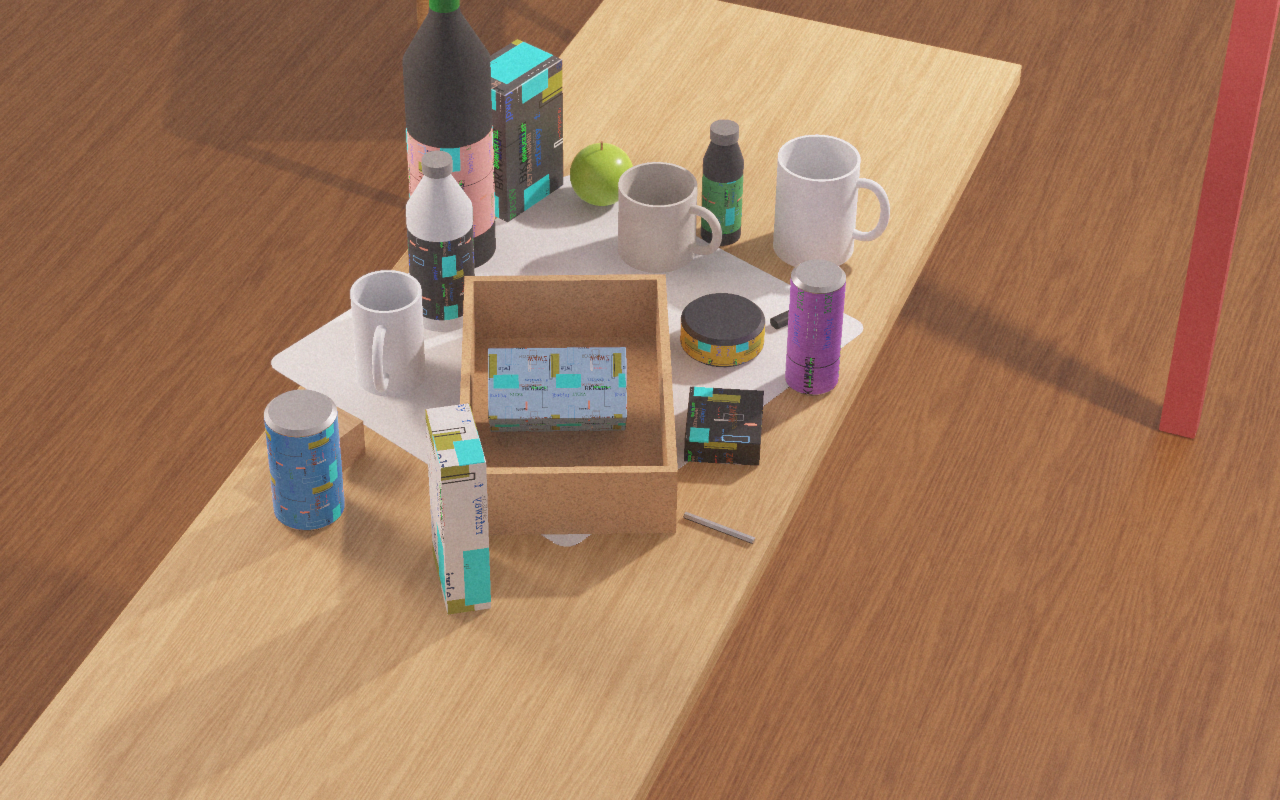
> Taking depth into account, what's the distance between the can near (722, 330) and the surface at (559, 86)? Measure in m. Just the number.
0.35
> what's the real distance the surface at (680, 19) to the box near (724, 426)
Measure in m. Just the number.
0.79
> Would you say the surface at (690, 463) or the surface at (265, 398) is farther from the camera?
surface at (265, 398)
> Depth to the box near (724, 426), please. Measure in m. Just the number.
2.51
